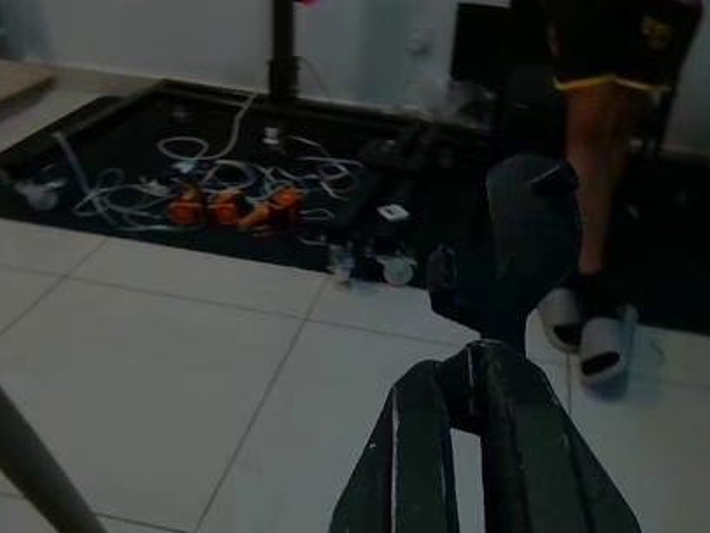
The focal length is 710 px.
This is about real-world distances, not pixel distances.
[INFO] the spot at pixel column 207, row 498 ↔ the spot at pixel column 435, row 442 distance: 111.7 centimeters
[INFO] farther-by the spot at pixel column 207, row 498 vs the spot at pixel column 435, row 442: 103.9 centimeters
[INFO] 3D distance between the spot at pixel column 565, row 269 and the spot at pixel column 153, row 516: 107.5 centimeters
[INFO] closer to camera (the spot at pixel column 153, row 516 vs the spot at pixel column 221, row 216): the spot at pixel column 153, row 516
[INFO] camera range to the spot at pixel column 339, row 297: 157.7 centimeters
